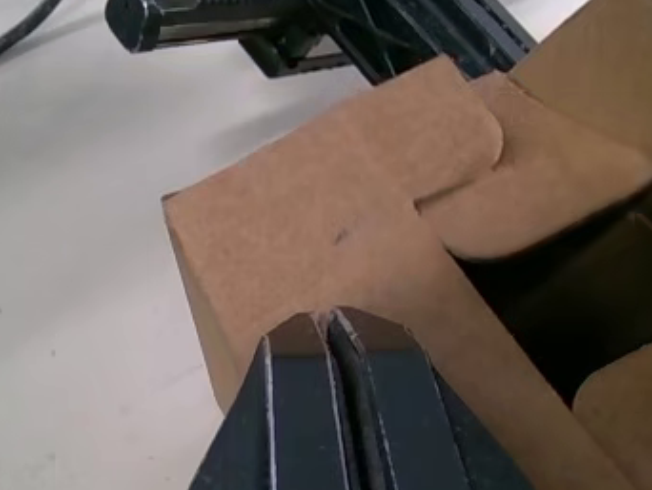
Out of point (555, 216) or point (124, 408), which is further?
point (124, 408)

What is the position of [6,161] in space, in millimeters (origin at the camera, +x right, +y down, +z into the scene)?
(-94, -25, 214)

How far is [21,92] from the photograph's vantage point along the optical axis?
23.1 cm

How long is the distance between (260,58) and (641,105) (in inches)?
3.57

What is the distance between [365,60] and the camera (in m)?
0.17

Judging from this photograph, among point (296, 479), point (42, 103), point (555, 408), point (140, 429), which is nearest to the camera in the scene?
point (296, 479)

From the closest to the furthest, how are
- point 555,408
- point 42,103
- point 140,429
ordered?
point 555,408 < point 140,429 < point 42,103

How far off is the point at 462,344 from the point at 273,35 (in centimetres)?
9.7

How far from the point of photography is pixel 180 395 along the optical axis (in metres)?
0.17

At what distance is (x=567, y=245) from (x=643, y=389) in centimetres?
3.3

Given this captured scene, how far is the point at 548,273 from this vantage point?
0.433 feet

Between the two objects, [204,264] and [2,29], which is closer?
[204,264]

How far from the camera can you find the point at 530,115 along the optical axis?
12.9 cm

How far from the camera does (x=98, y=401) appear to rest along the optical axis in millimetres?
166

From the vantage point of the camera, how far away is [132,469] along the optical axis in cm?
15.5

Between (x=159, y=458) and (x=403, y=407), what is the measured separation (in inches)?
3.94

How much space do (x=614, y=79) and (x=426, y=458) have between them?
7.4 cm

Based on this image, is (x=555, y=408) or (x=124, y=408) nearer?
(x=555, y=408)

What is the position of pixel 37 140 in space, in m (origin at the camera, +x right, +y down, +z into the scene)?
(-0.086, -0.031, 0.218)

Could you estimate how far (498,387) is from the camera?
0.10 meters

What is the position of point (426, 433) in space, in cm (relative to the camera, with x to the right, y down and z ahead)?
(0.9, 1.7, 6.9)

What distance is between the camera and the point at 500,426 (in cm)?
9.4

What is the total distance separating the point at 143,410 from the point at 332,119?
80 mm
